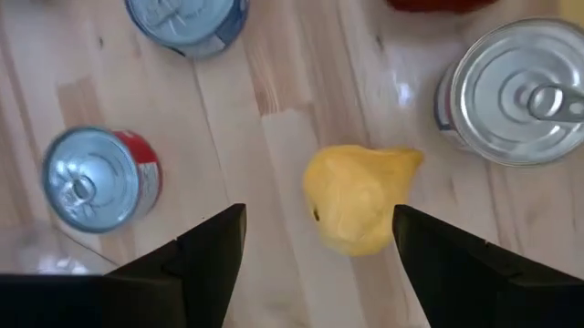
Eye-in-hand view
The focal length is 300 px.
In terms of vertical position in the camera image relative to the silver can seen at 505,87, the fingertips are further down.
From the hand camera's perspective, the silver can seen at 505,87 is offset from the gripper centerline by 0.04 metres up.
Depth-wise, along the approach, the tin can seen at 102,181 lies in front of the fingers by 0.12 metres.
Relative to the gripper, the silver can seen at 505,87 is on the right.
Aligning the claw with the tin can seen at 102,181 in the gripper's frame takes 0.16 metres left and 0.04 metres down.
